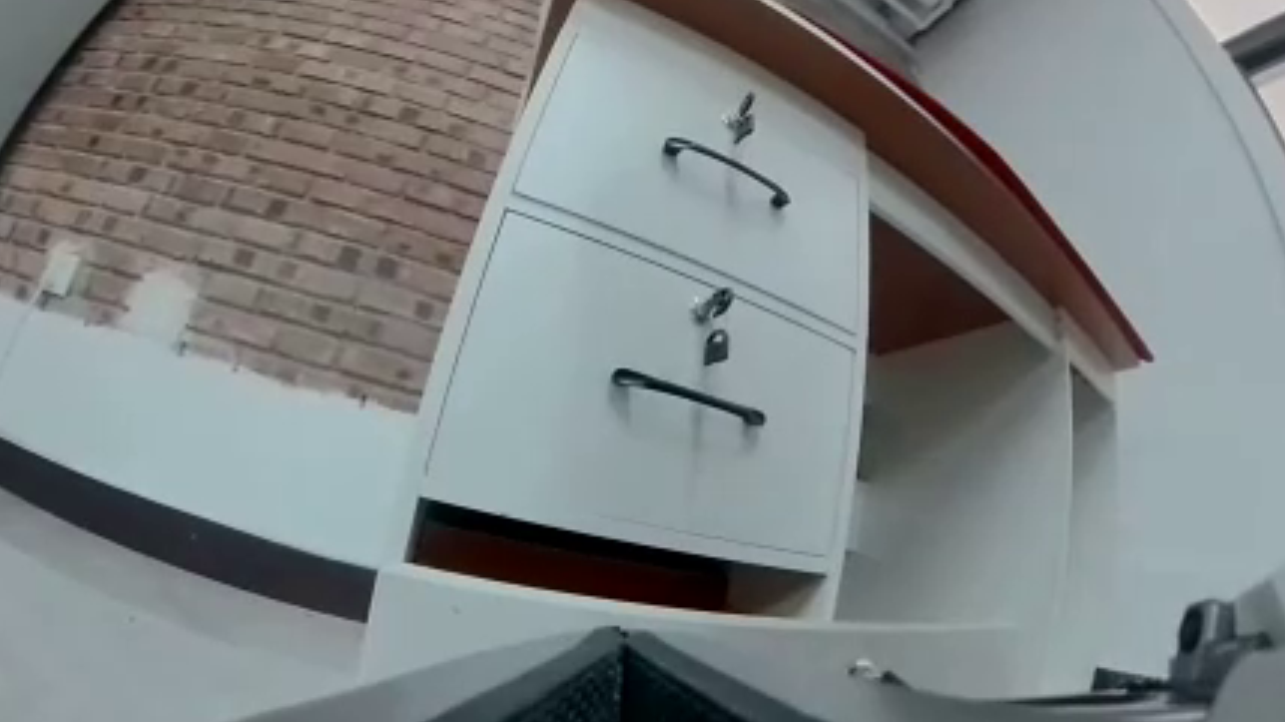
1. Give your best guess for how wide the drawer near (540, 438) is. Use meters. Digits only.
0.181
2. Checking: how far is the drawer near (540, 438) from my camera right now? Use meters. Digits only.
0.262
